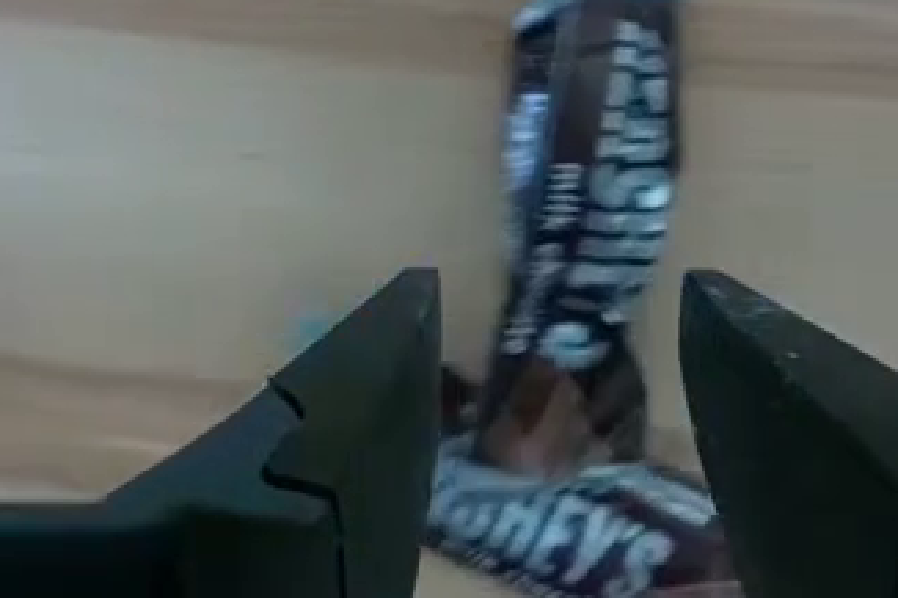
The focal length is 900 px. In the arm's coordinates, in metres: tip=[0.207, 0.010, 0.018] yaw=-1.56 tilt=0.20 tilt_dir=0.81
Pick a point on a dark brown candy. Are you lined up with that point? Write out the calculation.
Dark brown candy: pixel (574, 241)
Going straight down, the gripper lands at: (588, 282)
Error right in the picture ≈ -0.002 m
Error up in the picture ≈ 0.006 m
Picture right, in the arm's axes = (cos(yaw), sin(yaw)) = (cos(-1.56), sin(-1.56)) = (0.011, -1.000)
Picture up, in the arm's axes = (-sin(yaw), cos(yaw)) = (1.000, 0.011)
Move = error right × picture right + error up × picture up = -0.002 × (0.011, -1.000) + 0.006 × (1.000, 0.011) = (0.006, 0.002) m
Target = tip + move = (0.207, 0.010) + (0.006, 0.002) = (0.213, 0.012) m
Length of the move = √(0.006² + 0.002²) = 0.006 m
Lined up (within 0.02 m)? 0.006 < 0.02, so yes
